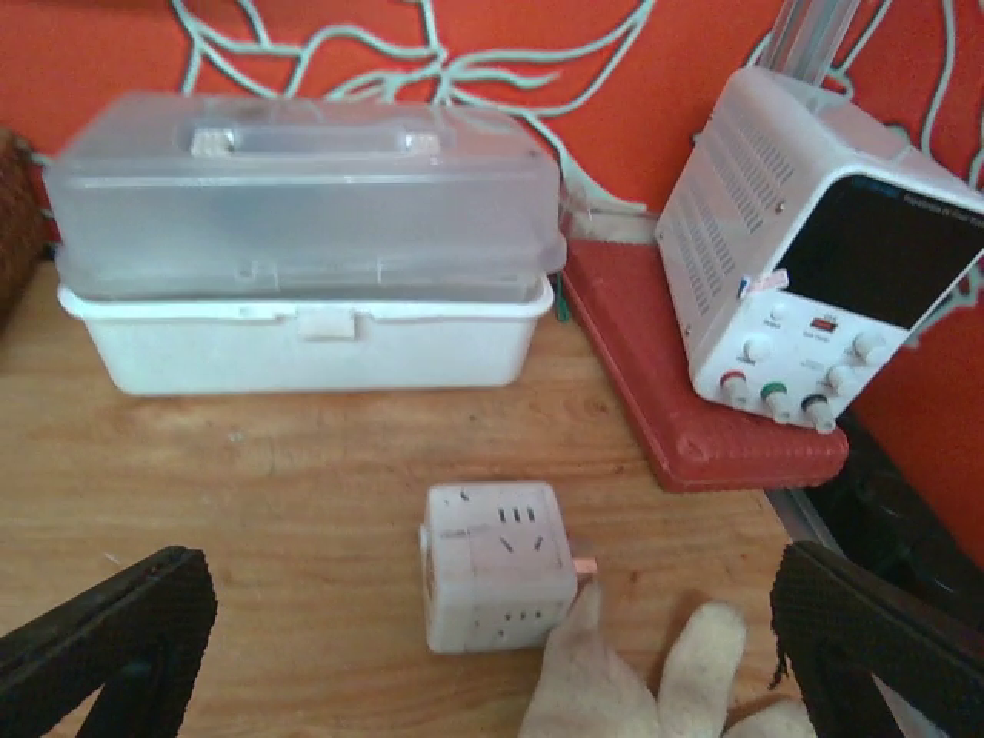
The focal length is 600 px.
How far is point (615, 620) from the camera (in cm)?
28.8
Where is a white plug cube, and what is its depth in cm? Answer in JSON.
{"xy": [500, 577], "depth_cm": 23.5}
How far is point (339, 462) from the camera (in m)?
0.34
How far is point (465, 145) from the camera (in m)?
0.33
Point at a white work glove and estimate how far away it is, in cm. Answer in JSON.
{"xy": [589, 692], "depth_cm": 23.5}
